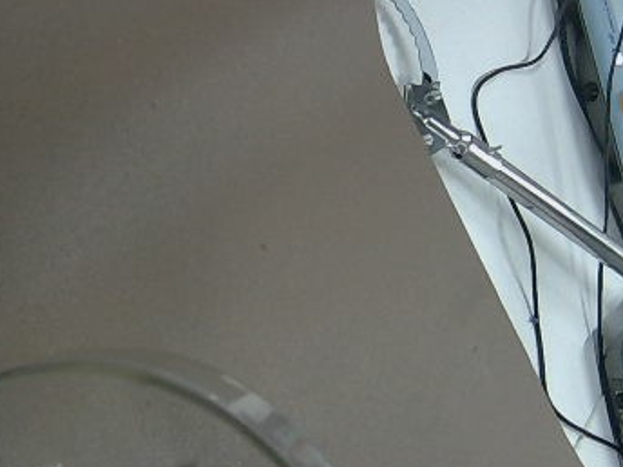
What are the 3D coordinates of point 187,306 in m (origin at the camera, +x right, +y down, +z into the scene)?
(-0.039, 0.023, 0.259)

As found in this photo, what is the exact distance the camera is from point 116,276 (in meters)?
0.243

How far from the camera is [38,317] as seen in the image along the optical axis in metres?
0.223

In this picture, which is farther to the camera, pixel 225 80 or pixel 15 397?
pixel 225 80

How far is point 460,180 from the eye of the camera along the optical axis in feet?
1.902

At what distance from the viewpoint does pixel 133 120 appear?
0.260 m

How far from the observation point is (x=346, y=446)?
11.65 inches

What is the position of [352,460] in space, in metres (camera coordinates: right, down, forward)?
(0.014, 0.080, 0.297)

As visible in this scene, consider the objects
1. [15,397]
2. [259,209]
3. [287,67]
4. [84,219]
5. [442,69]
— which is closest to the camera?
[15,397]

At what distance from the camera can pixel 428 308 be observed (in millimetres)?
347

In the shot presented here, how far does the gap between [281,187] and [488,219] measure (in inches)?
12.62

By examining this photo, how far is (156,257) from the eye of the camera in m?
0.255

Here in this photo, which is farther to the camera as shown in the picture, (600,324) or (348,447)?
(600,324)

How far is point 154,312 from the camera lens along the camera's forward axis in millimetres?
250

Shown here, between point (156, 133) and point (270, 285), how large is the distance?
0.212 feet

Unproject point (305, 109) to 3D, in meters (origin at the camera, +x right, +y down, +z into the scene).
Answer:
(-0.003, -0.047, 0.320)

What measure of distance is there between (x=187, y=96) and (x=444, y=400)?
16.0 cm

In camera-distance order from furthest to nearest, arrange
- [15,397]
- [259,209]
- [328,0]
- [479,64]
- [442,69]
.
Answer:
[479,64] → [442,69] → [328,0] → [259,209] → [15,397]

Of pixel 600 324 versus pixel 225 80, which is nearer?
pixel 225 80

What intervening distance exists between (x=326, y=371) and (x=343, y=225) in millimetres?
58

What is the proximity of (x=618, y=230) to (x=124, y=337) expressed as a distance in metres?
0.590

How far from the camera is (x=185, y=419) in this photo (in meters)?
0.242

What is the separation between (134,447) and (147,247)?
60 mm
